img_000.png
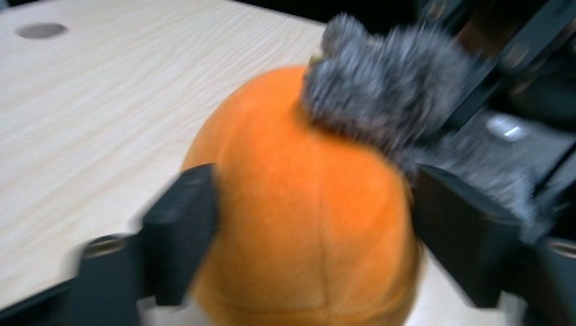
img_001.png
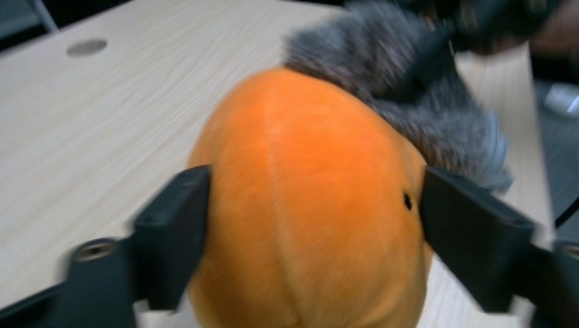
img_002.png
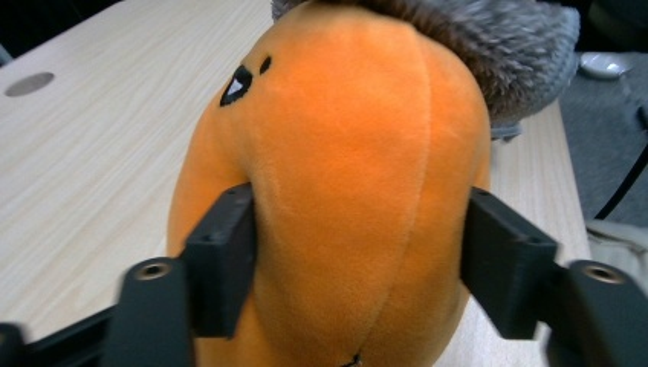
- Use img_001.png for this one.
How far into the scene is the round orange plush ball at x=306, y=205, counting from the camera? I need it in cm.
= 7.6
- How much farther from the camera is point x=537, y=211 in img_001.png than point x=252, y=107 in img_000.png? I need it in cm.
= 10.6
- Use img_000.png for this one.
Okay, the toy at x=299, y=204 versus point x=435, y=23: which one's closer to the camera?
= toy at x=299, y=204
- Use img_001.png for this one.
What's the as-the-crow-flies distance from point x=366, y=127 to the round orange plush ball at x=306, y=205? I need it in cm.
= 3.2
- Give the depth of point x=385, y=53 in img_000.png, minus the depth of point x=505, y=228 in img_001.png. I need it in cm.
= 3.6
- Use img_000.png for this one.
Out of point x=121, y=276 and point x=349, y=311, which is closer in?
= point x=121, y=276
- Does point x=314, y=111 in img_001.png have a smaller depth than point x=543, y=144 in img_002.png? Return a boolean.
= true
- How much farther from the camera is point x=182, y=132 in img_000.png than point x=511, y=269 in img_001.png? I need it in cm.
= 19.1
